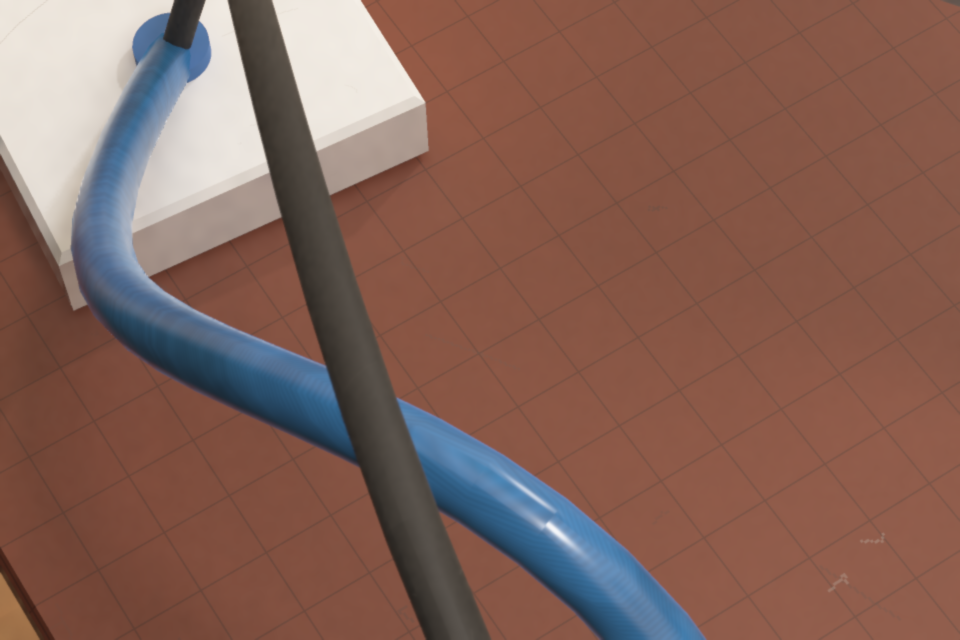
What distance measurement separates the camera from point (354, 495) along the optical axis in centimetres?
58.0

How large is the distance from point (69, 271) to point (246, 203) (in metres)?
0.048

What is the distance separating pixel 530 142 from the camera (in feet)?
2.066

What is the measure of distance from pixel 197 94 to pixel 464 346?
0.094m

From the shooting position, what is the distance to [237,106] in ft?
1.987

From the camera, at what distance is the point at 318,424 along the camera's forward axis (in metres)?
0.390

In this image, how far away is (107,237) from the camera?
488 mm

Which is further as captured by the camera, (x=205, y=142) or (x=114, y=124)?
(x=205, y=142)

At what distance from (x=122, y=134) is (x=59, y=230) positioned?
4.4 centimetres

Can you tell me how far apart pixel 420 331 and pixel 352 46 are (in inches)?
3.00

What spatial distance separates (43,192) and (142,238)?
2.7cm

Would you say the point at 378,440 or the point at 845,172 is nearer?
the point at 378,440

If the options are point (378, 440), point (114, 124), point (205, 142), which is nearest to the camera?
point (378, 440)

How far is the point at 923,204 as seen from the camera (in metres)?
0.618

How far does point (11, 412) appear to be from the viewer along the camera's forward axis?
0.593 meters

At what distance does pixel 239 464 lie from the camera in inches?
23.01

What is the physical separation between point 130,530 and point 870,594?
177 mm

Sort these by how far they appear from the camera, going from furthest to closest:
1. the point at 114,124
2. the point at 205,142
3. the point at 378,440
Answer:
the point at 205,142
the point at 114,124
the point at 378,440

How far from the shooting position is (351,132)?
0.603 m

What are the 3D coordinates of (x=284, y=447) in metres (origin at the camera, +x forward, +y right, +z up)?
(0.587, -0.048, -0.031)

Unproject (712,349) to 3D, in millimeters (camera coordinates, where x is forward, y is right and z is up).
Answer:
(598, 58, -7)

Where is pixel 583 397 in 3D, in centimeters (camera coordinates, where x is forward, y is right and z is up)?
(59.2, 2.6, -1.9)

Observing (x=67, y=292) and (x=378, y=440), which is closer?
(x=378, y=440)
